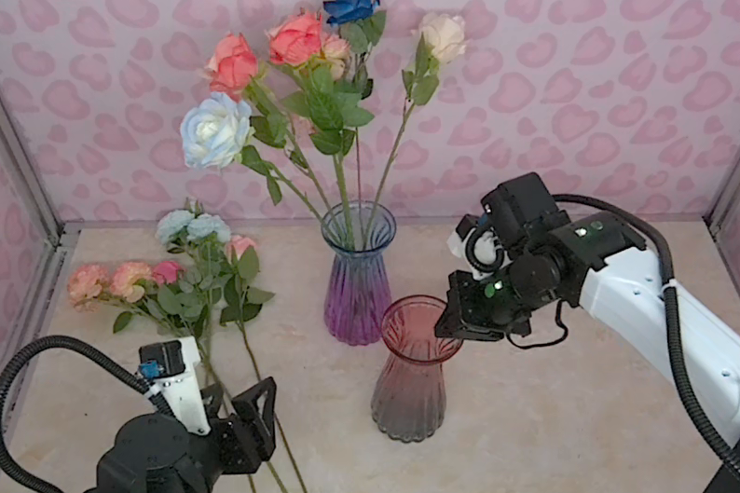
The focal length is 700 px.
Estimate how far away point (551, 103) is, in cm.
108.7
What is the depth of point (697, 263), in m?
1.180
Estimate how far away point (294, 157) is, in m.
0.849
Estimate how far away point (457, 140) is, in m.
1.144
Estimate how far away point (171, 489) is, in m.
0.546
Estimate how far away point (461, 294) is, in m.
0.755
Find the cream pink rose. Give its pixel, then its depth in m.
(442, 36), 0.868 m
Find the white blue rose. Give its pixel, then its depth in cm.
(213, 131), 70.4 cm
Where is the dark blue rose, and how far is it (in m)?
(355, 8), 0.870 m
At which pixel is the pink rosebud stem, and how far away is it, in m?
(244, 301), 1.106 m
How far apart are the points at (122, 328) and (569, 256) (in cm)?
73.2
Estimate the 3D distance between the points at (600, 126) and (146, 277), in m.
0.766
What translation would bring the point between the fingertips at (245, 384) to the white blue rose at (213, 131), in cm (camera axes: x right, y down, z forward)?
-2.6, -26.1, -3.9
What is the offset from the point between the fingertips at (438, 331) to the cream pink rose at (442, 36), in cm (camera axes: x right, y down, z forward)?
0.7, -36.5, 1.7
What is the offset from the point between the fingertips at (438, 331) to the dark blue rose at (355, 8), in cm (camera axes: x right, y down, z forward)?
-10.1, -40.1, 1.9
